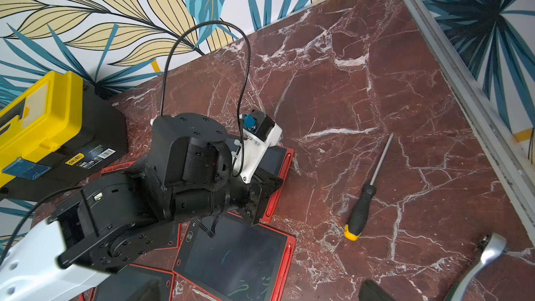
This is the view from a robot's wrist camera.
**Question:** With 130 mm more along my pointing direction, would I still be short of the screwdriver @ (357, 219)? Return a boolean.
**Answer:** True

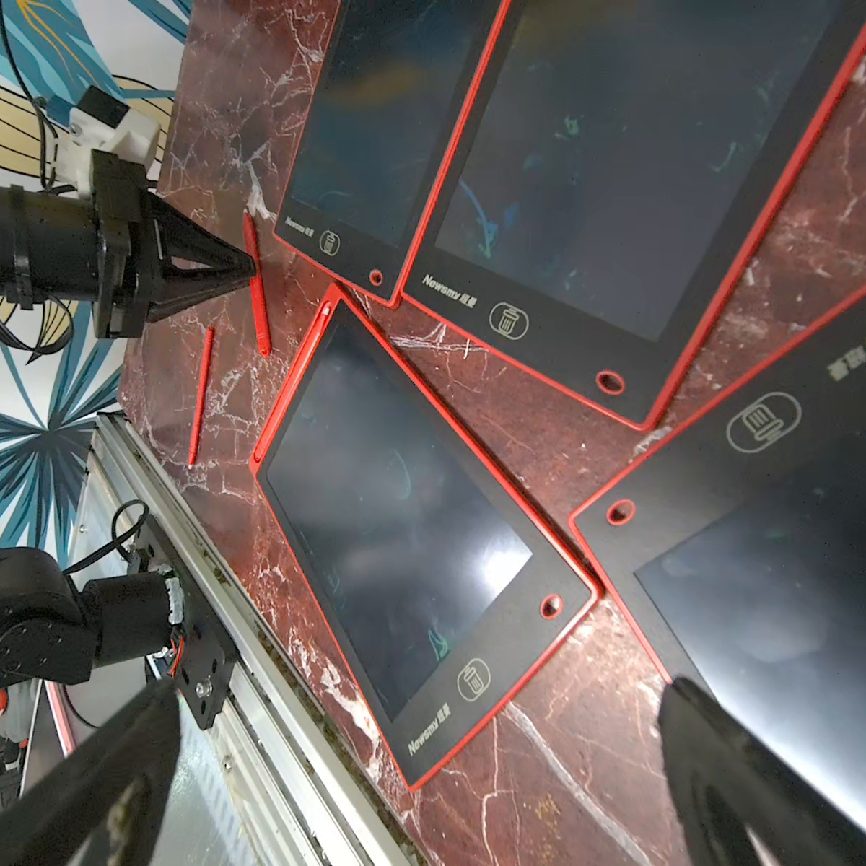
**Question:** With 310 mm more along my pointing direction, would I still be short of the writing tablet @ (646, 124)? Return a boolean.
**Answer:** False

